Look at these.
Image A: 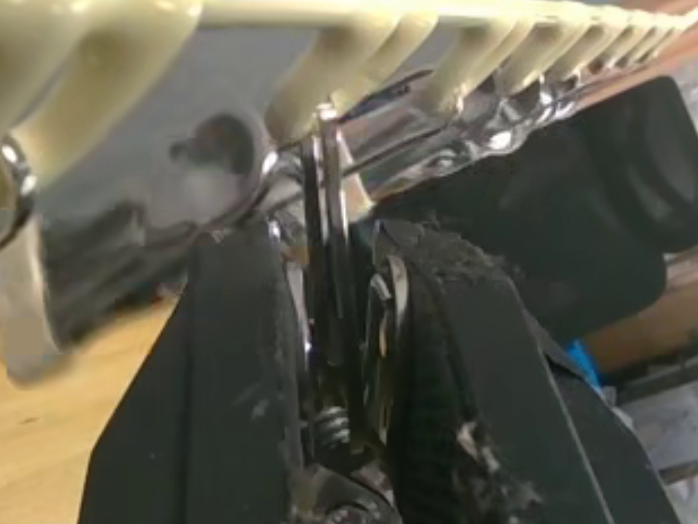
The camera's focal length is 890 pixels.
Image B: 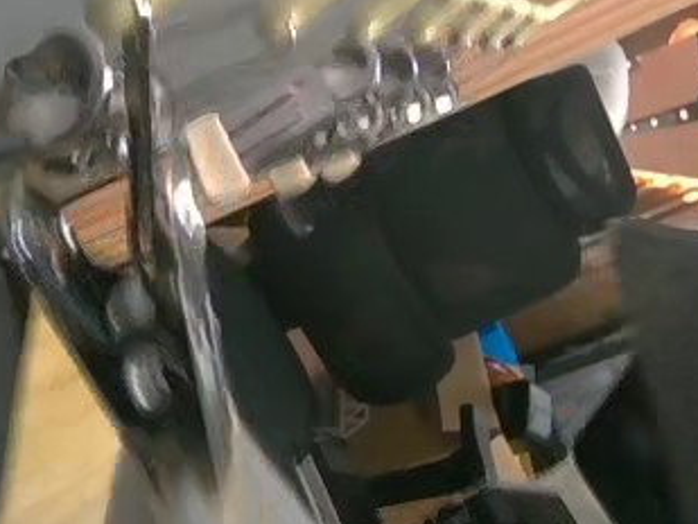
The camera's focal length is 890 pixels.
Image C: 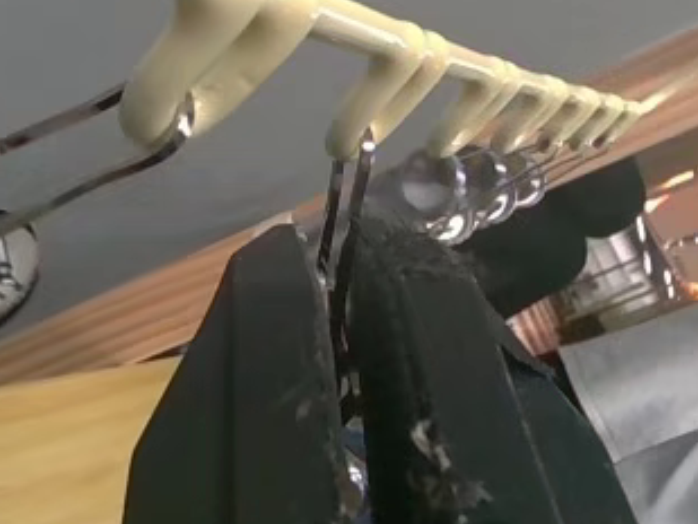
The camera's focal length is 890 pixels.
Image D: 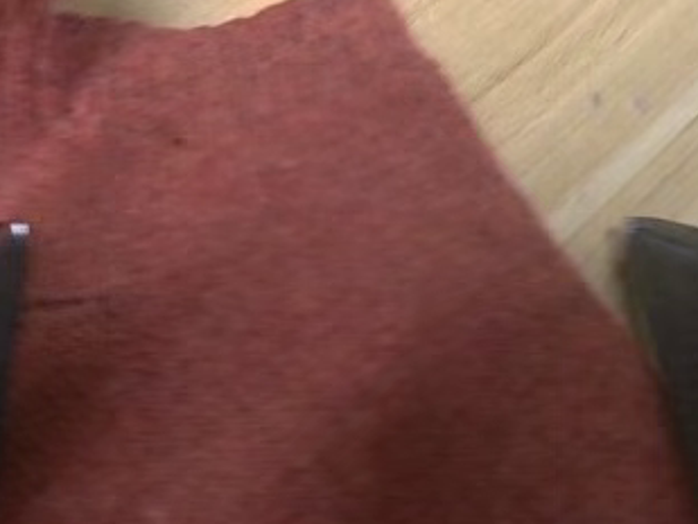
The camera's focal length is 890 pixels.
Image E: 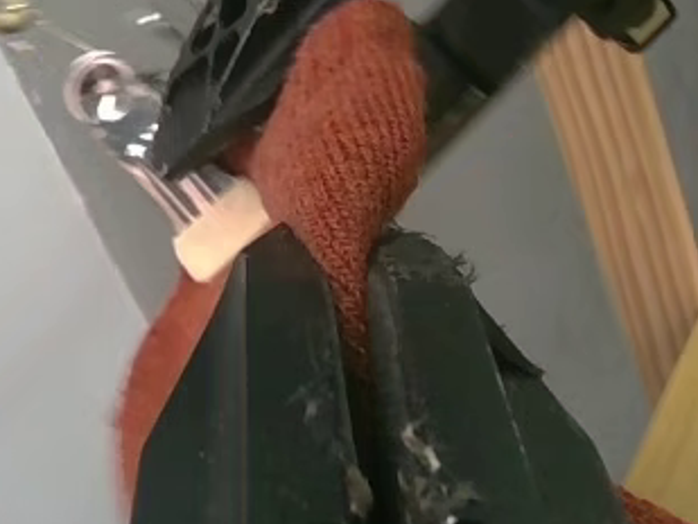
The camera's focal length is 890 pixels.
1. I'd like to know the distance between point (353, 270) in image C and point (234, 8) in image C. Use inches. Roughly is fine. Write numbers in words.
one inch
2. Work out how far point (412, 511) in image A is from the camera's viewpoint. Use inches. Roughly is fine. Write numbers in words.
three inches
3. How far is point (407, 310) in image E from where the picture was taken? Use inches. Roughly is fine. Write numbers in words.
three inches
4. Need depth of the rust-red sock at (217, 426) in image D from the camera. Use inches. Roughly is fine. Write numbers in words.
three inches
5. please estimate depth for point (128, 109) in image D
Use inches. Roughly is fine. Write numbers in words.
four inches
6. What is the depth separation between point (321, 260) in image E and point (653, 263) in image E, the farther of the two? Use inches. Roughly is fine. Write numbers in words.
fourteen inches
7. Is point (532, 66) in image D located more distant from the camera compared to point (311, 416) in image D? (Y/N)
Y
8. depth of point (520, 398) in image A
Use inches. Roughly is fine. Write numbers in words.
three inches
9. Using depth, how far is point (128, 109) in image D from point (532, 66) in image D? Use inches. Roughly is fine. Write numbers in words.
two inches
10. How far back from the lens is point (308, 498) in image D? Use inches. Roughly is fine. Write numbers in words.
three inches
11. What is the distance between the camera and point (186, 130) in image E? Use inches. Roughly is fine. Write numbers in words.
five inches
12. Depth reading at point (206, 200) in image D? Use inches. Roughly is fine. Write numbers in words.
four inches
